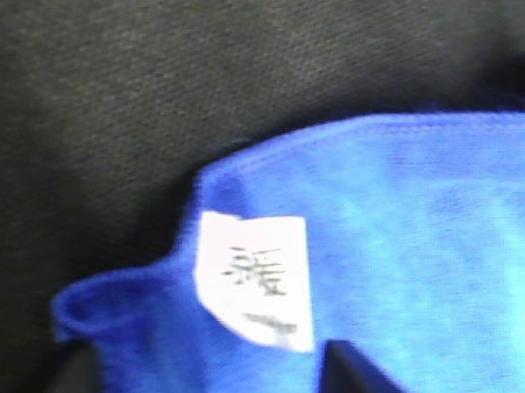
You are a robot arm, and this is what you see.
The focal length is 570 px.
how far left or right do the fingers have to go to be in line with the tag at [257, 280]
right 12mm
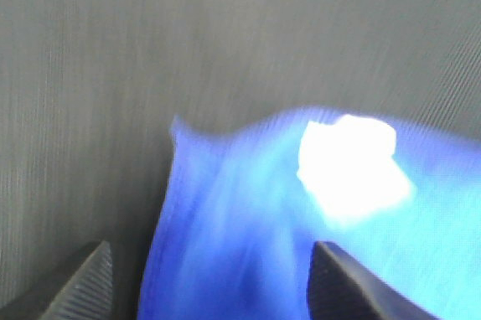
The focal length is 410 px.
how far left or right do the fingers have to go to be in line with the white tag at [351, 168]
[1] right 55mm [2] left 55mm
1
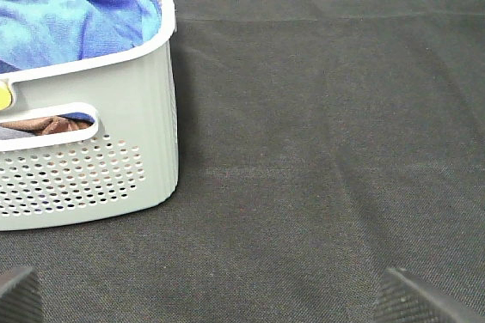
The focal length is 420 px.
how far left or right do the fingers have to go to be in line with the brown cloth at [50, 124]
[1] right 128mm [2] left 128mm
2
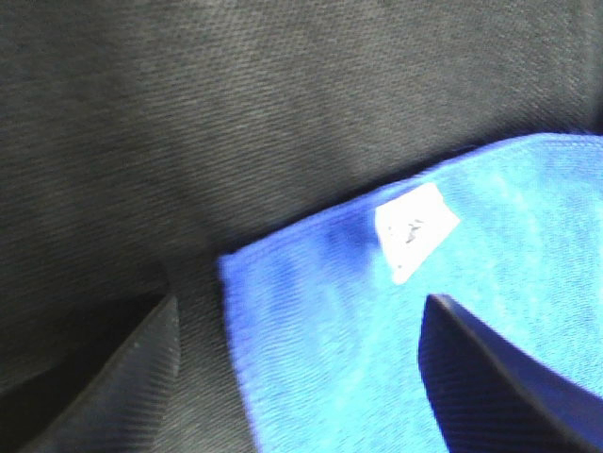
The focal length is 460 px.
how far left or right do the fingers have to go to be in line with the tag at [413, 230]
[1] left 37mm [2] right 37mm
2
